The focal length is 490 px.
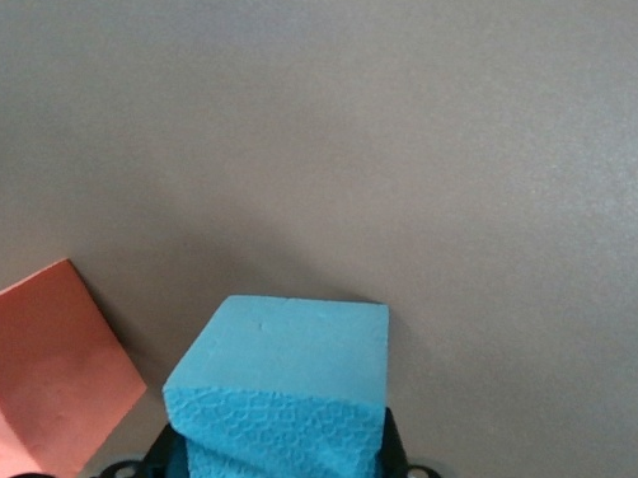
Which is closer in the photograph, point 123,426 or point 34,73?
point 34,73

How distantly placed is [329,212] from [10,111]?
12.0 cm

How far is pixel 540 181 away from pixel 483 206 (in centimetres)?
1.9

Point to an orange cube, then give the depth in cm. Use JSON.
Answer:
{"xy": [13, 389], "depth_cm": 14.5}

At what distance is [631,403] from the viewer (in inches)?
6.81

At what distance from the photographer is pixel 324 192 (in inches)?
6.62

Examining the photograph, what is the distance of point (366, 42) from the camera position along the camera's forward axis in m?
0.154

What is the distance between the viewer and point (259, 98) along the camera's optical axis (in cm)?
16.3

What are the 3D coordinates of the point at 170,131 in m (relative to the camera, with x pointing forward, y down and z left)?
(0.170, -0.037, 0.051)

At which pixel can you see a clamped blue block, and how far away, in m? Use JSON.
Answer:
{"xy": [282, 427], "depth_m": 0.126}

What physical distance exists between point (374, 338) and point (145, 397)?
109 millimetres

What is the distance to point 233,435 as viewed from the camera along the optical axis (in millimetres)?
129

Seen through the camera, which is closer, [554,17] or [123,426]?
[554,17]

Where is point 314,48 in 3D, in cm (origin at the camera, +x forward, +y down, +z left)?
(15.6, -5.9, 0.1)

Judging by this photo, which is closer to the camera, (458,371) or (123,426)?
(458,371)

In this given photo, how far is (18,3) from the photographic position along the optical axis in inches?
6.50

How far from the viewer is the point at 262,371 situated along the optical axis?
0.434ft

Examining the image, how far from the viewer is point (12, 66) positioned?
171 mm

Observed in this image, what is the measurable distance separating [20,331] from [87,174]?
59 mm
